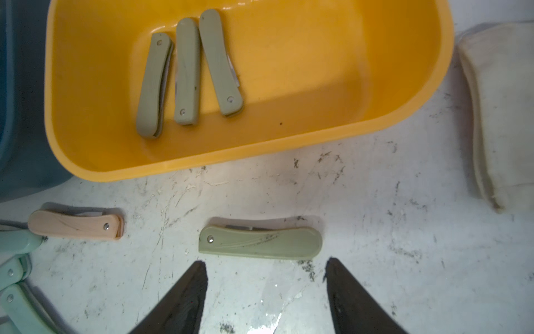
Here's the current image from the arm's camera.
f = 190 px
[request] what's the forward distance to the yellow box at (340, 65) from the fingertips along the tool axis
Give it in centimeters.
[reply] 12.3
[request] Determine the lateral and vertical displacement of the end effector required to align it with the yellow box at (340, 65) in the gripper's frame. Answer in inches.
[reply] 2.6 to the right; 3.4 up
